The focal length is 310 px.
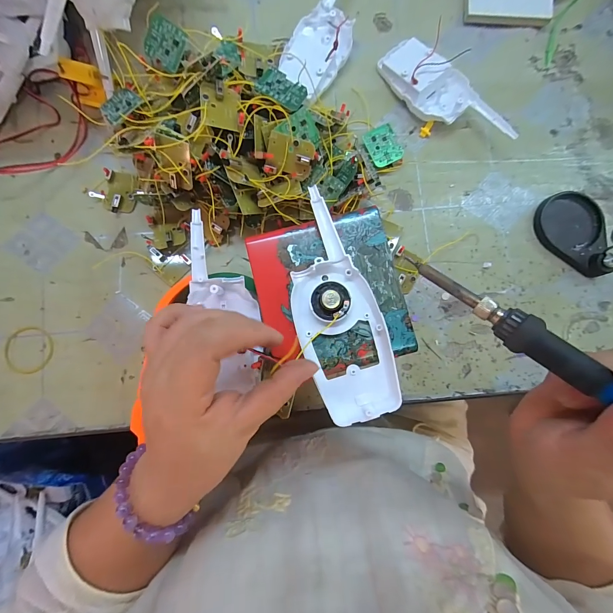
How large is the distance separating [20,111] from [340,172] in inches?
14.22

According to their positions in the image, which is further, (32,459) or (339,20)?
(32,459)

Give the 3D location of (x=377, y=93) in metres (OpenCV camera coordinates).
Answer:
(0.080, -0.242, 0.347)

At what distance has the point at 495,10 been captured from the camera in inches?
13.71

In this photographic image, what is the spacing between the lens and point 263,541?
0.664 feet

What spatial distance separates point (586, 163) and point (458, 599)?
429 millimetres

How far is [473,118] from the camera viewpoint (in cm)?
34.0

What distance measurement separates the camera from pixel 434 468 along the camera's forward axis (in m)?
0.326

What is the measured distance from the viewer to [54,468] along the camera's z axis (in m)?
0.403

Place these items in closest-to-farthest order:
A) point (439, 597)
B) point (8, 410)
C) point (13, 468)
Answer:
point (439, 597) → point (8, 410) → point (13, 468)

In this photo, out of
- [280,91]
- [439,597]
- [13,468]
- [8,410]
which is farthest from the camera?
[13,468]

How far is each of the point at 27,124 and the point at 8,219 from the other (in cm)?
11.0

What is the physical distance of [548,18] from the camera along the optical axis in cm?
34.2

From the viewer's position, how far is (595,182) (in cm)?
33.5

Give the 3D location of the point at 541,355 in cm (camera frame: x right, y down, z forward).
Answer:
(12.5, 2.6, 16.3)

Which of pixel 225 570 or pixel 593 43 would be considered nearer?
pixel 225 570

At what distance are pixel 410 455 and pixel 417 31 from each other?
0.484 m

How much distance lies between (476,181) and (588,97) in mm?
166

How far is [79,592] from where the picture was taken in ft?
0.663

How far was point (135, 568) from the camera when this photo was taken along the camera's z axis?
0.228m

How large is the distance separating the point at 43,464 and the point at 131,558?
281mm

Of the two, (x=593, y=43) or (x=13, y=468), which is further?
(x=13, y=468)

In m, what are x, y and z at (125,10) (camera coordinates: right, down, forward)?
(-0.167, -0.274, 0.282)
